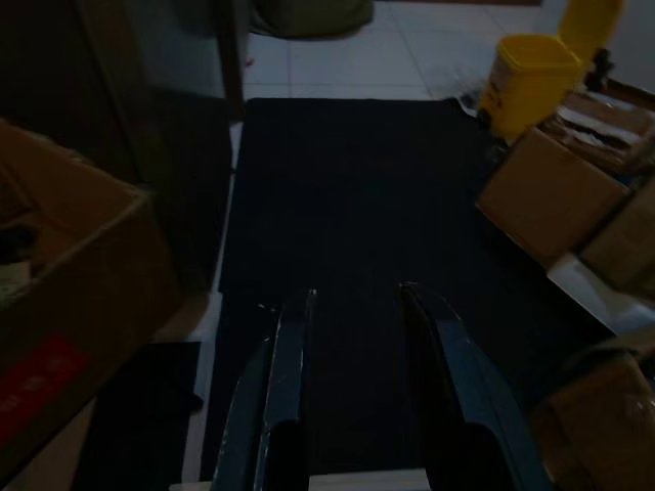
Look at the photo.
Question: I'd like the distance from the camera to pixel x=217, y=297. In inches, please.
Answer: 38.4 in.

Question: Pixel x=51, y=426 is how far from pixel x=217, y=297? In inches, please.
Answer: 22.3 in.

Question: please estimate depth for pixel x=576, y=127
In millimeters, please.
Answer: 925 mm.

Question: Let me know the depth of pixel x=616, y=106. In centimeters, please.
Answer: 89.5 cm.

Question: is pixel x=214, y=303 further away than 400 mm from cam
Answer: Yes.

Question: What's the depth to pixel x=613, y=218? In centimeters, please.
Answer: 88.6 cm.

